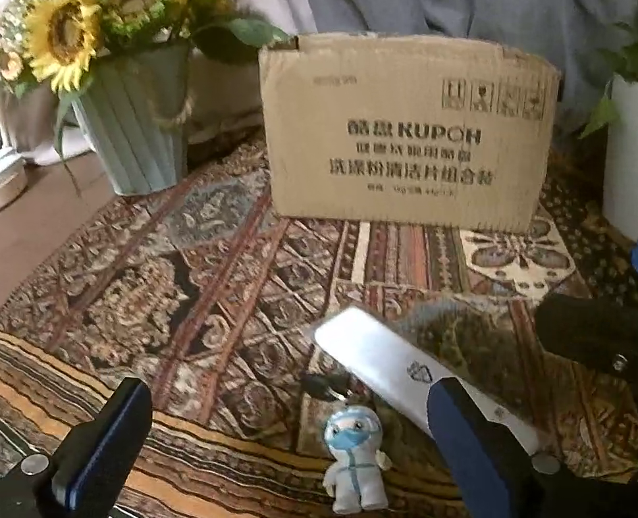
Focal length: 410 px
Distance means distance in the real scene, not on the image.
Euclidean distance pixel [413, 112] to pixel [53, 43]	0.32 m
pixel [480, 258] depth (from camera)	0.30 m
pixel [539, 18] depth value	0.33 m
pixel [53, 43] depth from viewpoint	0.26 m
dist pixel [539, 18] to pixel [291, 83]	0.29 m
lens-to-pixel [170, 6] distance	0.29 m
Euclidean pixel [170, 6]–pixel [480, 258]	0.34 m
